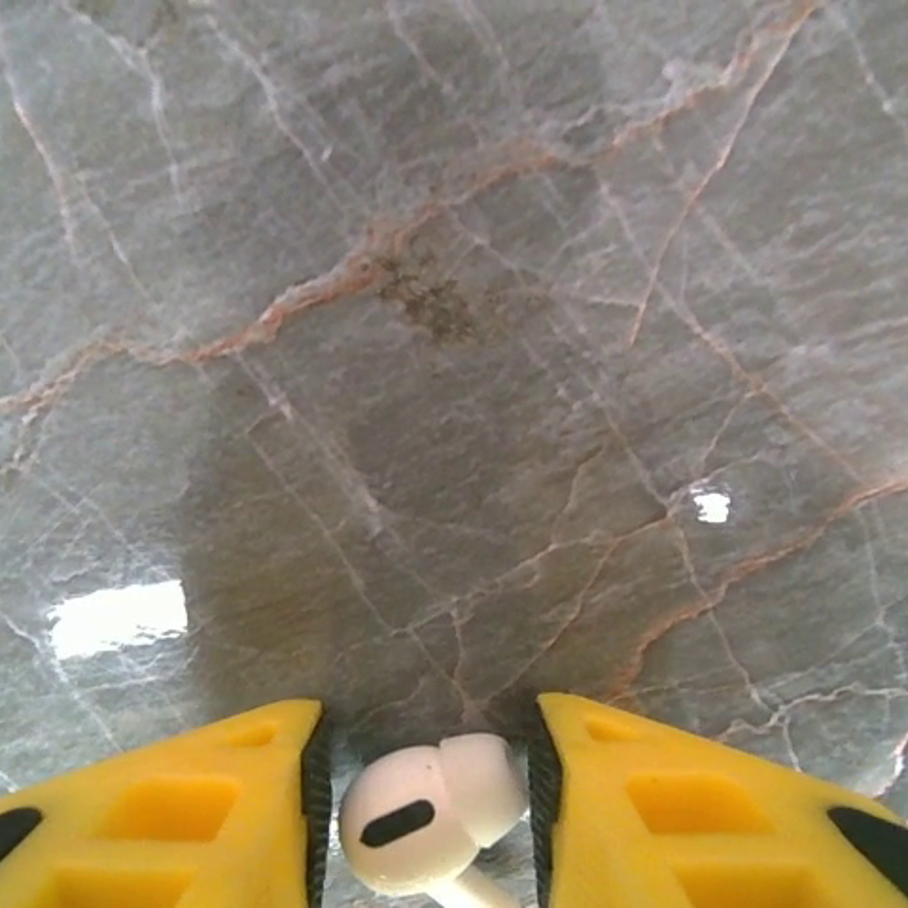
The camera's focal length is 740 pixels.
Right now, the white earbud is 0.012 m from the gripper tips.
